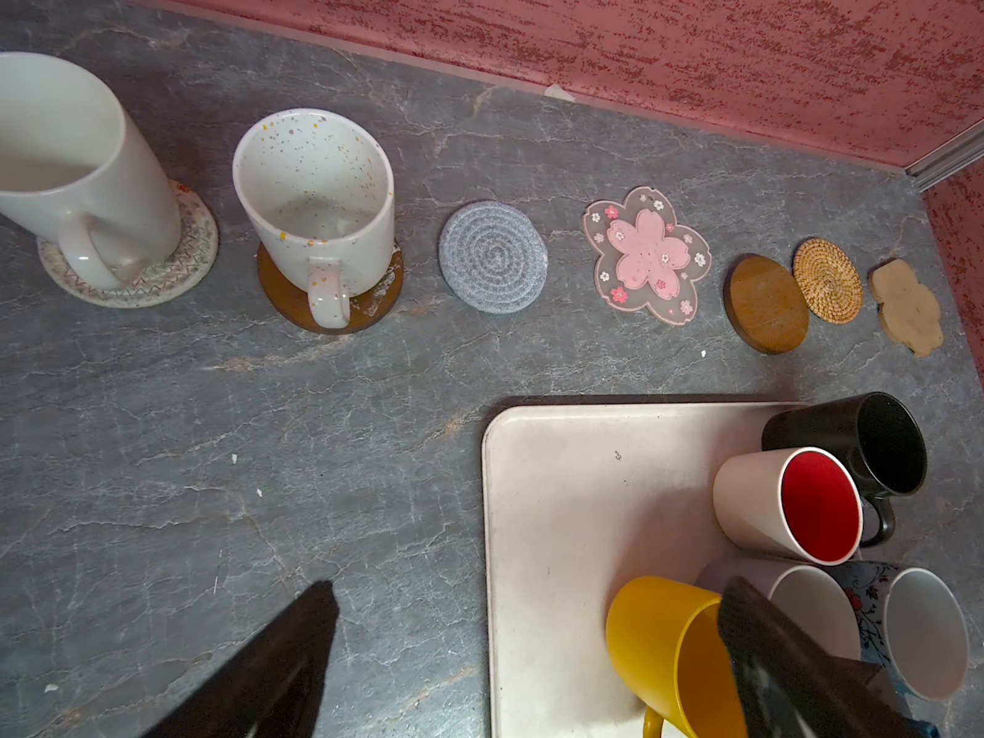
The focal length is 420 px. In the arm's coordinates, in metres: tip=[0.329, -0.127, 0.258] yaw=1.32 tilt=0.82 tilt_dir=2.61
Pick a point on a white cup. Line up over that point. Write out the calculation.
White cup: at (46, 149)
Where the gripper would land: (434, 536)
Error right in the picture ≈ -0.257 m
Error up in the picture ≈ 0.217 m
Picture right, in the arm's axes = (cos(yaw), sin(yaw)) = (cos(1.32), sin(1.32)) = (0.248, 0.969)
Picture up, in the arm's axes = (-sin(yaw), cos(yaw)) = (-0.969, 0.248)
Move = error right * picture right + error up * picture up = -0.257 * (0.248, 0.969) + 0.217 * (-0.969, 0.248) = (-0.274, -0.195) m
New position = tip + move = (0.329, -0.127) + (-0.274, -0.195) = (0.055, -0.322) m
Length of the move = sqrt((-0.274)^2 + (-0.195)^2) = 0.336 m
Lined up before the move (within 0.02 m)? 0.336 >= 0.02, so no
